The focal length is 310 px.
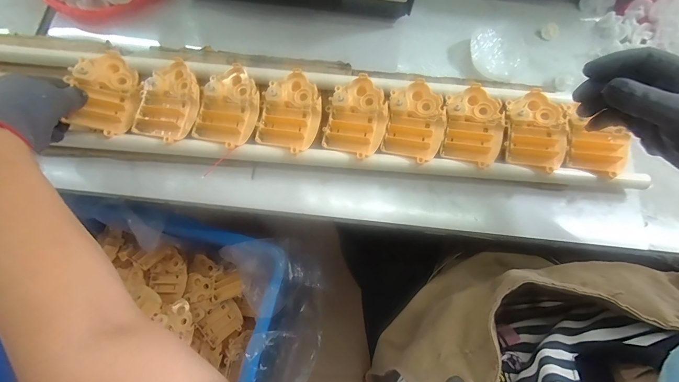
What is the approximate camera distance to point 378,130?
1.224ft

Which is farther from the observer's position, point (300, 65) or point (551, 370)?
point (300, 65)

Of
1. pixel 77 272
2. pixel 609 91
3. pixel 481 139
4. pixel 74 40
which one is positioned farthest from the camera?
pixel 74 40

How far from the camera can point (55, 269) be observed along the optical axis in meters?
0.211

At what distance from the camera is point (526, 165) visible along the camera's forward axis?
1.225 ft

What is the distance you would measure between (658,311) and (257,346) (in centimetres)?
39.7

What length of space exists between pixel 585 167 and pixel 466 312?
0.242m

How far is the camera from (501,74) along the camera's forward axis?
0.431 m

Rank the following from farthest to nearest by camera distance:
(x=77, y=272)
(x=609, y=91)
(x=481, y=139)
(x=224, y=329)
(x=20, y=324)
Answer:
(x=224, y=329), (x=481, y=139), (x=609, y=91), (x=77, y=272), (x=20, y=324)

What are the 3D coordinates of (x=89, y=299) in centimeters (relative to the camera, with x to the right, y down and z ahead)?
(-17.0, 7.4, 21.2)

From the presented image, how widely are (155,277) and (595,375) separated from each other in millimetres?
643

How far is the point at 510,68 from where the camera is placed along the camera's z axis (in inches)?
17.25

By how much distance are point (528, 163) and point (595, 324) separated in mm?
197

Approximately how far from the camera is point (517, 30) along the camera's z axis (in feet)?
1.472

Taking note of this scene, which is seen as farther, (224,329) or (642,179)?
(224,329)

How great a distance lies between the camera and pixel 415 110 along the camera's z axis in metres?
0.384

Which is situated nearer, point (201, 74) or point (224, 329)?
point (201, 74)

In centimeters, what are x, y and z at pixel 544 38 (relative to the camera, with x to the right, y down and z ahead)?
(30.1, -22.3, 45.8)

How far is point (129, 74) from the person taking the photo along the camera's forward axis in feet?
1.269

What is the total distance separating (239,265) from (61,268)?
248 millimetres

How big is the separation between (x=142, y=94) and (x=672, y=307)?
53.0 centimetres

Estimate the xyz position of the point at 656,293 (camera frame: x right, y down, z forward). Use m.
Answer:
(0.240, 0.078, 0.237)

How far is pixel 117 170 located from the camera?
37.7cm
